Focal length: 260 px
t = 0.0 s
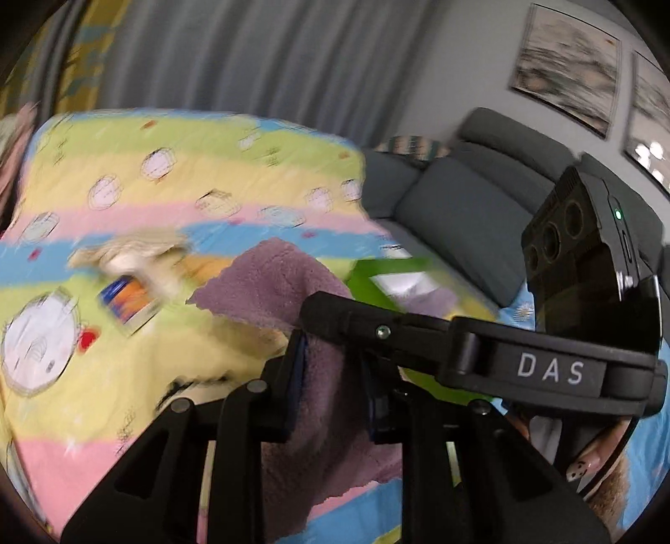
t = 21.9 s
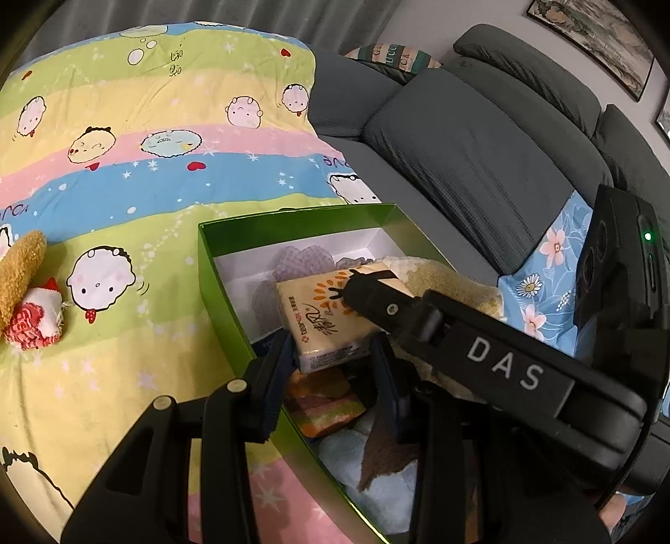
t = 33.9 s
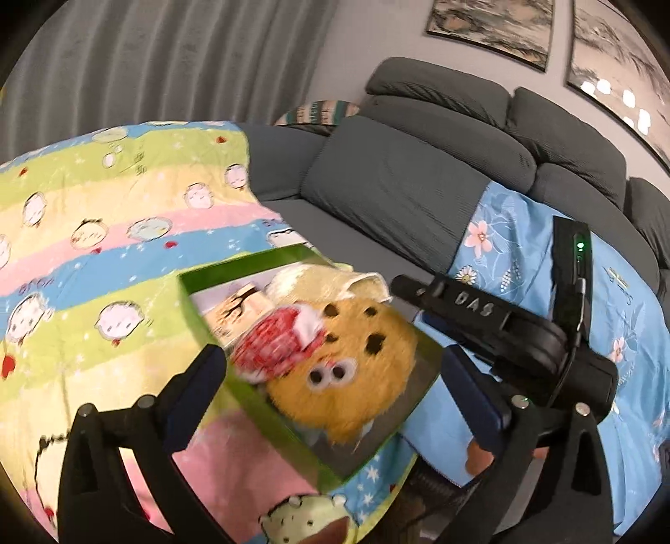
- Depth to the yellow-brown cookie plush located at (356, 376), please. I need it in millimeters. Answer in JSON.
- {"estimate_mm": 162}
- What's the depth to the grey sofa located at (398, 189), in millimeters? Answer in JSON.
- {"estimate_mm": 672}
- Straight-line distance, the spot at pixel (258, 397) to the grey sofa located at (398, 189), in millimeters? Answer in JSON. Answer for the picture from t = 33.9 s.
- {"estimate_mm": 642}
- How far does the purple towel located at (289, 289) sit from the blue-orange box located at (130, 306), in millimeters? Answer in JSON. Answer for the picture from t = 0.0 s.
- {"estimate_mm": 223}
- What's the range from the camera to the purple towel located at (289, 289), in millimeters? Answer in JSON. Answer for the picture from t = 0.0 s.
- {"estimate_mm": 138}
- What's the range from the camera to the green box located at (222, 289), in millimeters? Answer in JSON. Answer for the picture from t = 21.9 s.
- {"estimate_mm": 122}
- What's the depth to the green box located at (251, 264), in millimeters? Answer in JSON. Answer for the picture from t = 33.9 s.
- {"estimate_mm": 337}
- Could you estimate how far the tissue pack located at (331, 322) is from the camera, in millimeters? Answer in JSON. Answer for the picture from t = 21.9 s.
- {"estimate_mm": 125}
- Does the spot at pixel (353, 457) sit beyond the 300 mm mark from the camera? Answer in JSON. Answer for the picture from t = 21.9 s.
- {"estimate": false}
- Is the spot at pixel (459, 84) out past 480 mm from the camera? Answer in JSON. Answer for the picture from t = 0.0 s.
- {"estimate": true}
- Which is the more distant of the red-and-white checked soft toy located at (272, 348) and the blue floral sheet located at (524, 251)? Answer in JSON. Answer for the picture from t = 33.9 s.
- {"estimate": "blue floral sheet"}
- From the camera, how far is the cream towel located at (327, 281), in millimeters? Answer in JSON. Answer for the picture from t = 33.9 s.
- {"estimate_mm": 267}
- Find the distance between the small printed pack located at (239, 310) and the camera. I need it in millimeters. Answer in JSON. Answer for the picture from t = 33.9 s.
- {"estimate_mm": 243}
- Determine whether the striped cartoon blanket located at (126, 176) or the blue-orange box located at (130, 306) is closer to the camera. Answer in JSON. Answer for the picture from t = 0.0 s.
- {"estimate": "blue-orange box"}
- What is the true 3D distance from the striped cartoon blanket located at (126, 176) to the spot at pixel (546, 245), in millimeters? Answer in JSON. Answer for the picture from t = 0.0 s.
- {"estimate_mm": 652}
